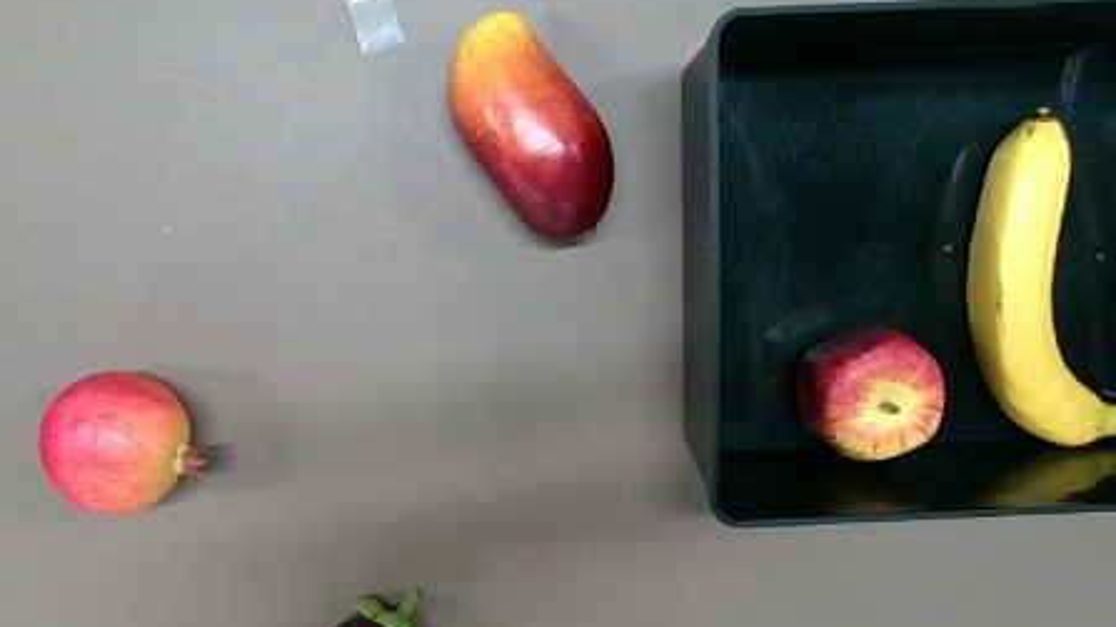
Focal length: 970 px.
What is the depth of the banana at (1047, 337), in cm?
53.1
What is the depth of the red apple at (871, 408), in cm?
50.0
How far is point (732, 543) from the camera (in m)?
0.570
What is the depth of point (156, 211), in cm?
54.1
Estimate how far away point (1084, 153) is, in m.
0.530
